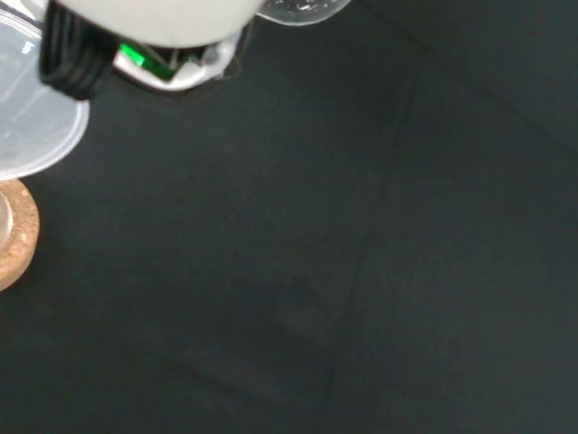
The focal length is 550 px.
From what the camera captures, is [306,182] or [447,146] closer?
[306,182]

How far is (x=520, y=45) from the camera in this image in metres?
0.629

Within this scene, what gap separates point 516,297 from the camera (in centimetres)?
52.8

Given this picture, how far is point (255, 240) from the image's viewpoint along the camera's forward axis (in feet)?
1.396

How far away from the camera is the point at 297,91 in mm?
496

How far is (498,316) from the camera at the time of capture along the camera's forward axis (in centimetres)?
51.0

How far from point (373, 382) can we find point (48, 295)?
9.58 inches

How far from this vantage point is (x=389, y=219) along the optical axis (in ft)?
1.615

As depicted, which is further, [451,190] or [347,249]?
[451,190]

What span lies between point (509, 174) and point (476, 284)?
14.5 cm

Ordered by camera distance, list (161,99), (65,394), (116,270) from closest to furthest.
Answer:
(65,394), (116,270), (161,99)

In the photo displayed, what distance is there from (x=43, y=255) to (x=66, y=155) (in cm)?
7.3

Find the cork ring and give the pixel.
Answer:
(13, 235)

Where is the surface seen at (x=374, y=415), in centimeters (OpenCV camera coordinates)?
(6.2, 14.9, 41.9)

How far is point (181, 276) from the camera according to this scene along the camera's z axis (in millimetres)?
390

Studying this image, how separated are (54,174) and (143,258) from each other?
0.082 m

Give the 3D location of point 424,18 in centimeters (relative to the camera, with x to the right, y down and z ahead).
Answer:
(14.5, -21.8, 60.9)

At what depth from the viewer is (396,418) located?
427 millimetres
